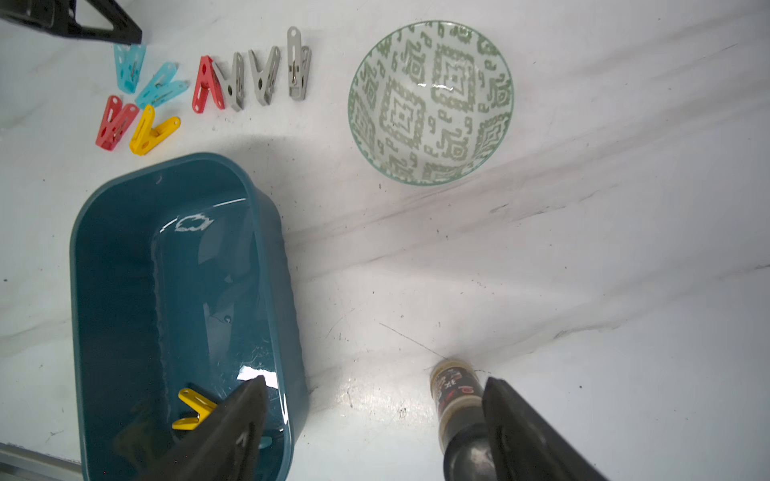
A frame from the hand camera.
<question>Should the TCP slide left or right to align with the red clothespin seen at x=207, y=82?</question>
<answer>left</answer>
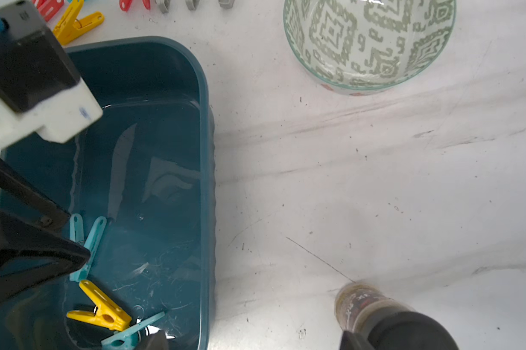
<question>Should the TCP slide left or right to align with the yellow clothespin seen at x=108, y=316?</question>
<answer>left</answer>
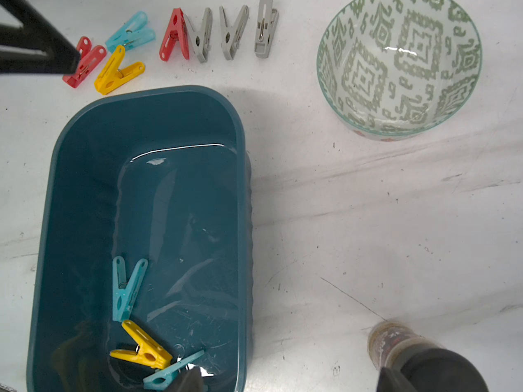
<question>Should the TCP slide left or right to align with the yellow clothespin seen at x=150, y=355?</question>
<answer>left</answer>
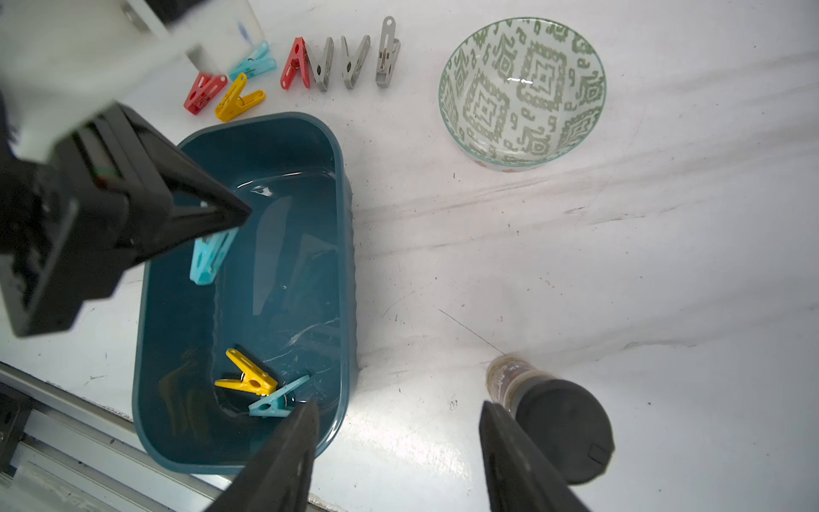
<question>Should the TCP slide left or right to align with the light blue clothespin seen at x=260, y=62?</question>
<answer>left</answer>
